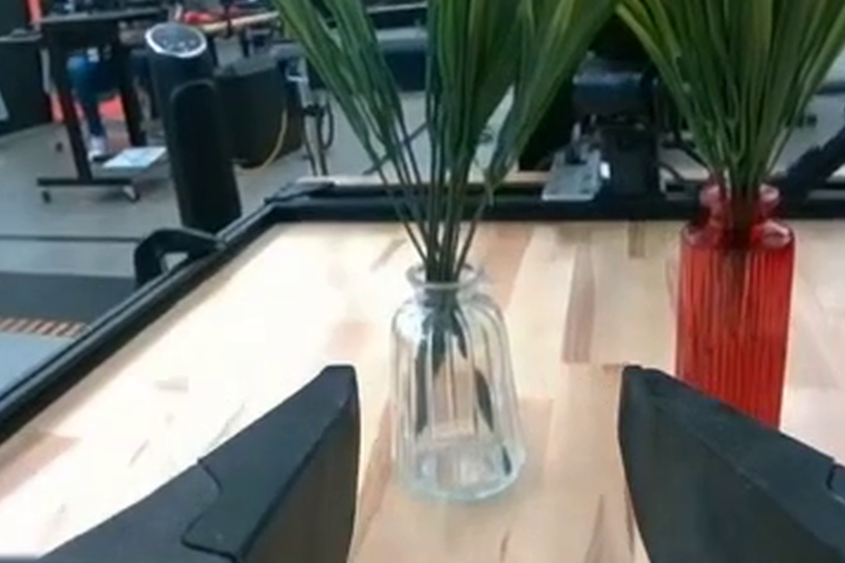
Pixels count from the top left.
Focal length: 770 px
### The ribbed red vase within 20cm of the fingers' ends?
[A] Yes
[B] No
B

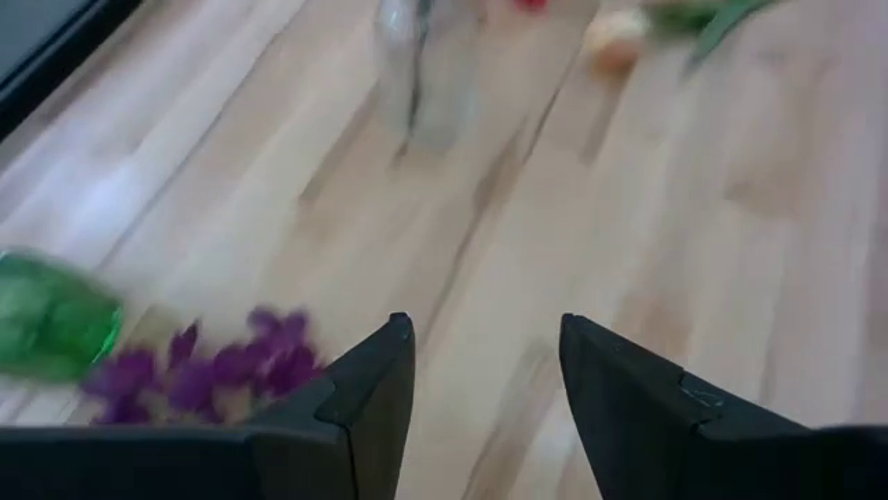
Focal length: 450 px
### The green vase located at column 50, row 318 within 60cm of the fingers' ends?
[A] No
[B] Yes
B

